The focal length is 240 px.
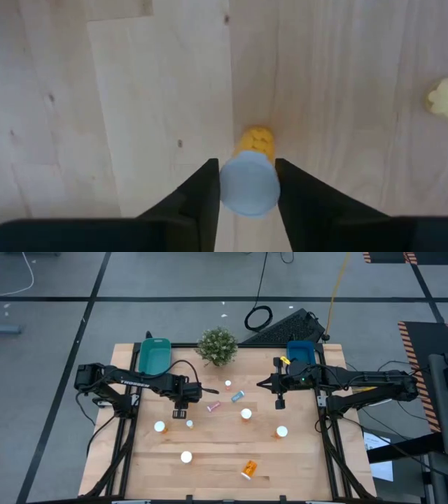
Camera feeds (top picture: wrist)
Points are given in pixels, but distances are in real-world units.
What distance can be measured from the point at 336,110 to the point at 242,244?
0.12 m

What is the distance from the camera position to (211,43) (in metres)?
0.14

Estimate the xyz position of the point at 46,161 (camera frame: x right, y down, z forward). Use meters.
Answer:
(-0.140, 0.028, 0.186)

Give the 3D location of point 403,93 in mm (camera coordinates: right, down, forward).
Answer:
(101, -18, 131)

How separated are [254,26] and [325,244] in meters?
0.12

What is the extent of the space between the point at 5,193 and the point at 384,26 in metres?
0.30

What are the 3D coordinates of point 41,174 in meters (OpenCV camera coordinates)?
(-0.147, 0.039, 0.190)

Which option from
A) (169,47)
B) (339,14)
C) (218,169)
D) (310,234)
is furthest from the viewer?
(169,47)

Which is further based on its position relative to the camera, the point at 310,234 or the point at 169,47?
the point at 169,47

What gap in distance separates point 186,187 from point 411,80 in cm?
13.5

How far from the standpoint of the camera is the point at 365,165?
14.4 cm

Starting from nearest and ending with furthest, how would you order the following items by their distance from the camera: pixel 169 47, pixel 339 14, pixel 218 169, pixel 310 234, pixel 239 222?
pixel 310 234 → pixel 218 169 → pixel 339 14 → pixel 169 47 → pixel 239 222

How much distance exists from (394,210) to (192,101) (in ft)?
0.48

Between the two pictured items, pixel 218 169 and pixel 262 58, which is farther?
pixel 262 58

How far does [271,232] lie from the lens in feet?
0.55

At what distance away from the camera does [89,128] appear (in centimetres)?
17.2

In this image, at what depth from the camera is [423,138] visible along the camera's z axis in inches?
5.30

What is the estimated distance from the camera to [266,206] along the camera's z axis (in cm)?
9.4

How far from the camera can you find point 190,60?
148 mm

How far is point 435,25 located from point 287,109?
0.09 m

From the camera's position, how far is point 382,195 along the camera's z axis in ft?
0.48

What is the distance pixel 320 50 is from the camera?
13.3 cm

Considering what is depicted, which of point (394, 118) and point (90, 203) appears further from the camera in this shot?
point (90, 203)
